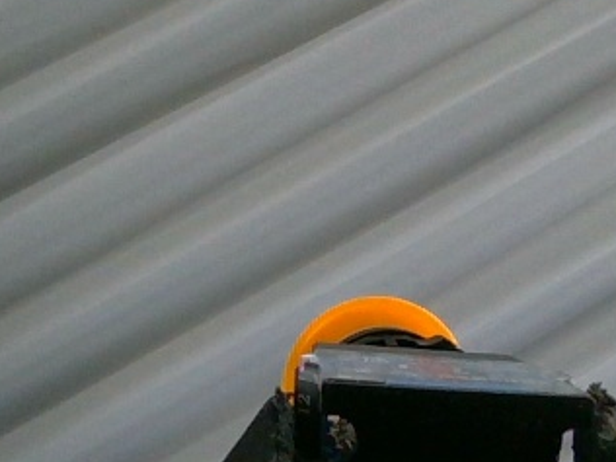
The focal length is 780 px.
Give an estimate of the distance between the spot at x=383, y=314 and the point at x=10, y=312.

0.953 m

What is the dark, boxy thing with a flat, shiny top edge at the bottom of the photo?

It looks like part of the gripper that the camera is mounted on.

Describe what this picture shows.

A black gripper part and a round orange object partly hidden behind it are seen against a grey surface with diagonal ridges.

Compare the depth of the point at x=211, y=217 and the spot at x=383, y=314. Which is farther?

the point at x=211, y=217

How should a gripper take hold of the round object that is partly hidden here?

Get a clearer view of it first, then close gently on opposite sides of its rim.

